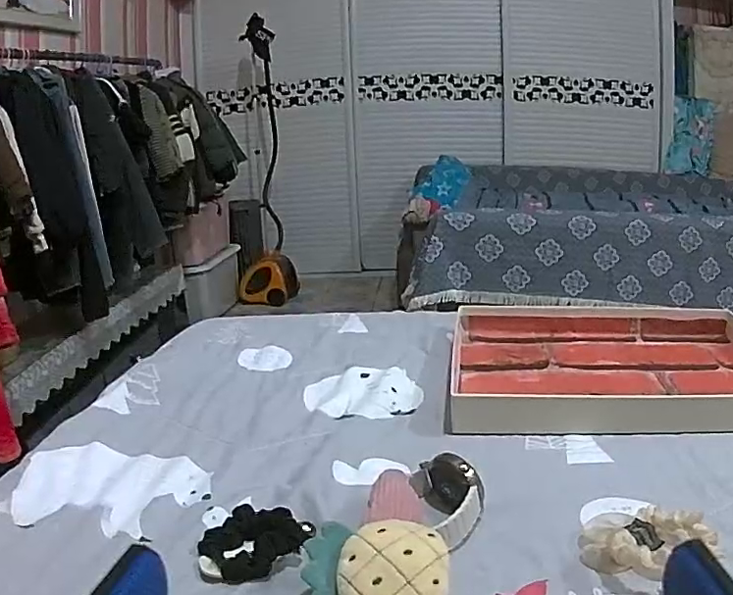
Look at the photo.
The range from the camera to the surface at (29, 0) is 2.01 metres.
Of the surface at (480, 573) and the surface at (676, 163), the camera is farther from the surface at (676, 163).
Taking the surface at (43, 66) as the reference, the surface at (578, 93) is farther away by 1.74 metres.
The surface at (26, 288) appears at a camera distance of 1.76 metres.
